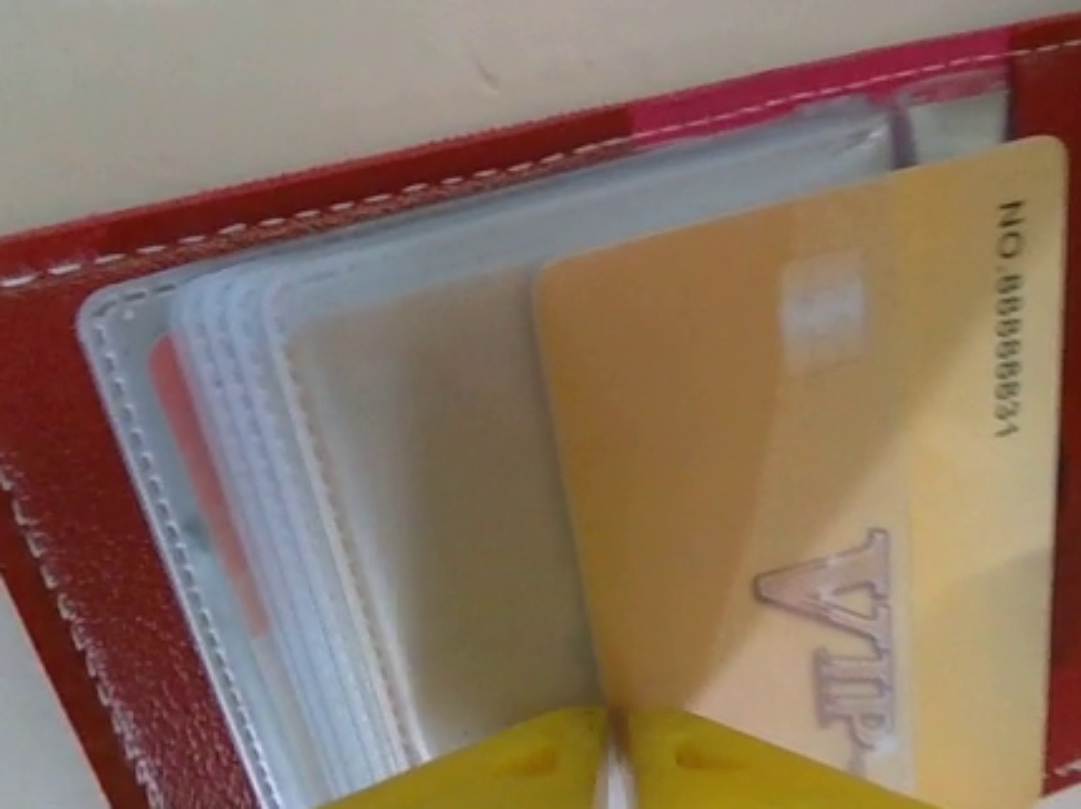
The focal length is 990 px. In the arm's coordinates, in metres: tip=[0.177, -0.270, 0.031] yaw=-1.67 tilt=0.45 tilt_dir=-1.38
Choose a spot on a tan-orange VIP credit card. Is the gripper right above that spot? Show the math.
Tan-orange VIP credit card: pixel (803, 390)
Where the gripper would land: (559, 675)
Offset right in the picture ≈ 0.019 m
Offset up in the picture ≈ 0.034 m
Picture right, in the arm's axes = (cos(yaw), sin(yaw)) = (cos(-1.67), sin(-1.67)) = (-0.099, -0.995)
Picture up, in the arm's axes = (-sin(yaw), cos(yaw)) = (0.995, -0.099)
Move = offset right * picture right + offset up * picture up = 0.019 * (-0.099, -0.995) + 0.034 * (0.995, -0.099) = (0.032, -0.022) m
Goal = tip + move = (0.177, -0.270) + (0.032, -0.022) = (0.209, -0.292) m
Distance to move = sqrt(0.032^2 + (-0.022)^2) = 0.039 m
Lined up (within 0.02 m)? 0.039 >= 0.02, so no
